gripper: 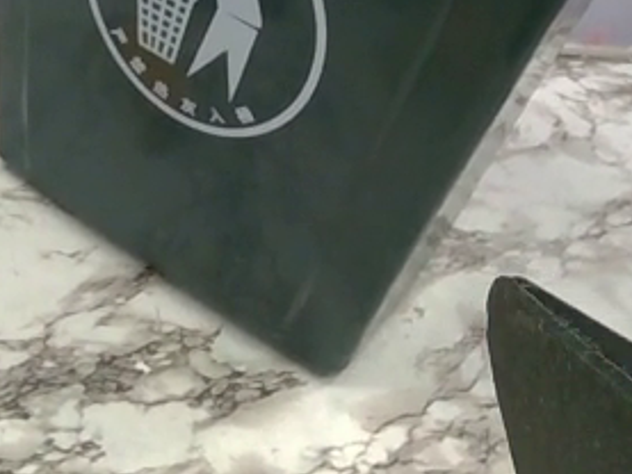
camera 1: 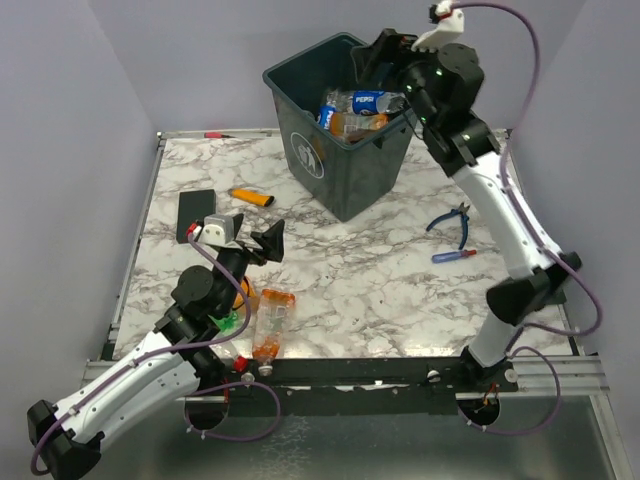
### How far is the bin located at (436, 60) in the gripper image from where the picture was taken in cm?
35.2 centimeters

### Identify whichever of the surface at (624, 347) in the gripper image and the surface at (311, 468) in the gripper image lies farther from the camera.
the surface at (311, 468) in the gripper image

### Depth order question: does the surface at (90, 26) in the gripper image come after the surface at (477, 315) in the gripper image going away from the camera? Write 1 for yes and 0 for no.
0

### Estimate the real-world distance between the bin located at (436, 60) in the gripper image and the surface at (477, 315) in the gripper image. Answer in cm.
27.2 centimeters

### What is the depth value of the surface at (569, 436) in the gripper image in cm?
11.5 centimeters

